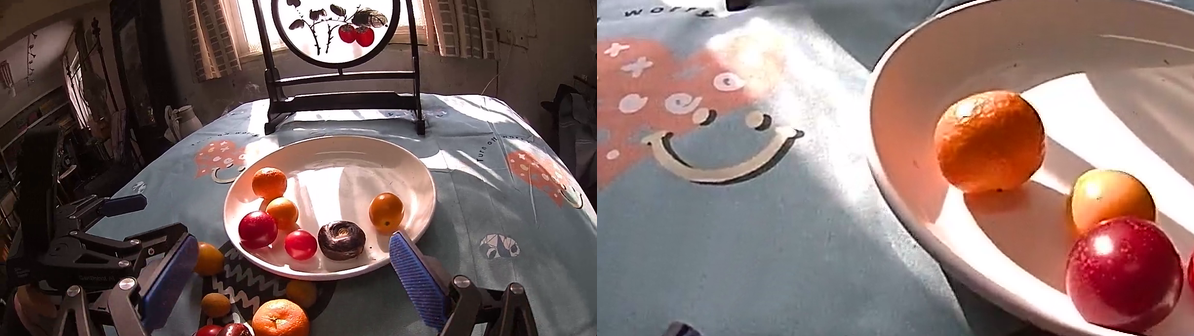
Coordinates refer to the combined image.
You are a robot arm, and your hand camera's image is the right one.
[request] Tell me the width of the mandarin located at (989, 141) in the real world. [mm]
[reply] Around 45 millimetres across.
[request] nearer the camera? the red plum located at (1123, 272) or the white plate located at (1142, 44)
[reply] The nearer one is the red plum.
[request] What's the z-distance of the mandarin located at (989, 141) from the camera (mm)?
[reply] 231 millimetres from the camera.
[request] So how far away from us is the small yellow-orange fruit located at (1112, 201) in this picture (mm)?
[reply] Estimated at 215 millimetres.
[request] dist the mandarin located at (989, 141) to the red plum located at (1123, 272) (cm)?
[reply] Roughly 7.5 centimetres.
